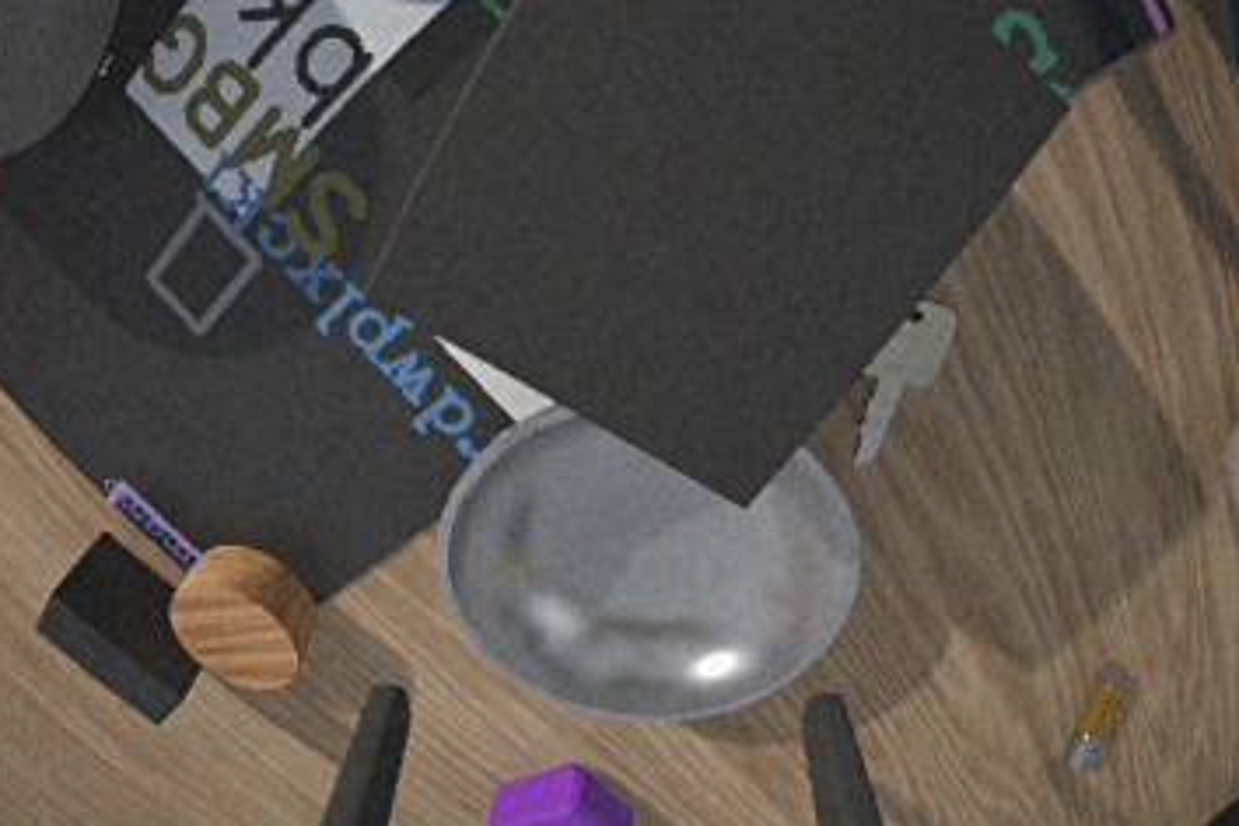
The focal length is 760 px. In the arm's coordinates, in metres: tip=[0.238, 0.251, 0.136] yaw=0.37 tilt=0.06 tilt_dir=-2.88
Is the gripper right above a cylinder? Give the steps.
Cylinder: at (246, 617)
Going straight down, the gripper lands at: (627, 485)
Offset right in the picture ≈ -0.119 m
Offset up in the picture ≈ -0.048 m
Picture right, in the arm's axes = (cos(yaw), sin(yaw)) = (cos(0.37), sin(0.37)) = (0.932, 0.362)
Picture up, in the arm's axes = (-sin(yaw), cos(yaw)) = (-0.362, 0.932)
Move = offset right · picture right + offset up · picture up = -0.119 · (0.932, 0.362) + (-0.048) · (-0.362, 0.932) = (-0.094, -0.088) m
Goal = tip + move = (0.238, 0.251) + (-0.094, -0.088) = (0.144, 0.163) m
Distance to move = √((-0.094)² + (-0.088)²) = 0.129 m
Lined up (within 0.02 m)? 0.129 ≥ 0.02, so no
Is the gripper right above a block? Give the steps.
Block: at (120, 628)
Going straight down, the gripper lands at: (627, 485)
Offset right in the picture ≈ -0.171 m
Offset up in the picture ≈ -0.054 m
Picture right, in the arm's axes = (cos(yaw), sin(yaw)) = (cos(0.37), sin(0.37)) = (0.932, 0.362)
Picture up, in the arm's axes = (-sin(yaw), cos(yaw)) = (-0.362, 0.932)
Move = offset right · picture right + offset up · picture up = -0.171 · (0.932, 0.362) + (-0.054) · (-0.362, 0.932) = (-0.140, -0.112) m
Goal = tip + move = (0.238, 0.251) + (-0.140, -0.112) = (0.098, 0.139) m
Distance to move = √((-0.140)² + (-0.112)²) = 0.179 m
Lined up (within 0.02 m)? 0.179 ≥ 0.02, so no
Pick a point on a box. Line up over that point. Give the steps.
Box: at (708, 159)
Going straight down, the gripper lands at: (627, 485)
Offset right in the picture ≈ 0.011 m
Offset up in the picture ≈ 0.098 m
Picture right, in the arm's axes = (cos(yaw), sin(yaw)) = (cos(0.37), sin(0.37)) = (0.932, 0.362)
Picture up, in the arm's axes = (-sin(yaw), cos(yaw)) = (-0.362, 0.932)
Move = offset right · picture right + offset up · picture up = 0.011 · (0.932, 0.362) + 0.098 · (-0.362, 0.932) = (-0.025, 0.095) m
Goal = tip + move = (0.238, 0.251) + (-0.025, 0.095) = (0.213, 0.346) m
Distance to move = √((-0.025)² + 0.095²) = 0.098 m
Lined up to begin with (within 0.02 m)? 0.098 ≥ 0.02, so no
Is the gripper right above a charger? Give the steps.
Charger: at (561, 820)
Going straight down, the gripper lands at: (627, 485)
Offset right in the picture ≈ -0.018 m
Offset up in the picture ≈ -0.139 m
Picture right, in the arm's axes = (cos(yaw), sin(yaw)) = (cos(0.37), sin(0.37)) = (0.932, 0.362)
Picture up, in the arm's axes = (-sin(yaw), cos(yaw)) = (-0.362, 0.932)
Move = offset right · picture right + offset up · picture up = -0.018 · (0.932, 0.362) + (-0.139) · (-0.362, 0.932) = (0.034, -0.136) m
Goal = tip + move = (0.238, 0.251) + (0.034, -0.136) = (0.272, 0.115) m
Distance to move = √(0.034² + (-0.136)²) = 0.140 m
Lined up (within 0.02 m)? 0.140 ≥ 0.02, so no
